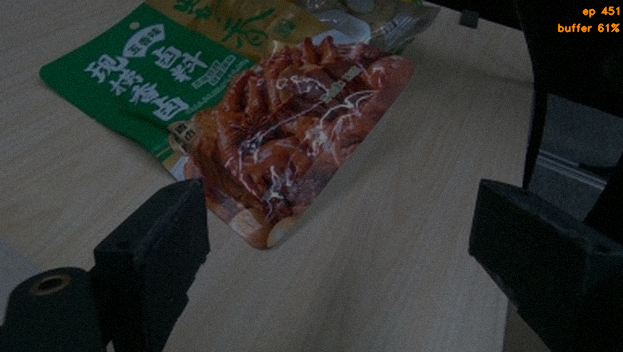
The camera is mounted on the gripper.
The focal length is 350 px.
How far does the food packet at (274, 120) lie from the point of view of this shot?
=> Maybe 22.1 cm.
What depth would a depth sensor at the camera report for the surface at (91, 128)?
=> I'd say 23.3 cm.
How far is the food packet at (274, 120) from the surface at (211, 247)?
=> It's about 8.7 cm.
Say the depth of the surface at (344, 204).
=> About 21.6 cm from the camera.
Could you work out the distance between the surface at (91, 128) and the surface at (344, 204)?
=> My estimate is 17.6 cm.
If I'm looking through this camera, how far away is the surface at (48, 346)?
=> That's 4.7 cm.
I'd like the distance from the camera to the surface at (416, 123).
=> It's 27.8 cm away.
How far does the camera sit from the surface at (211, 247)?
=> Maybe 18.6 cm.
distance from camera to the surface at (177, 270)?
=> The camera is 7.8 cm from the surface at (177, 270).
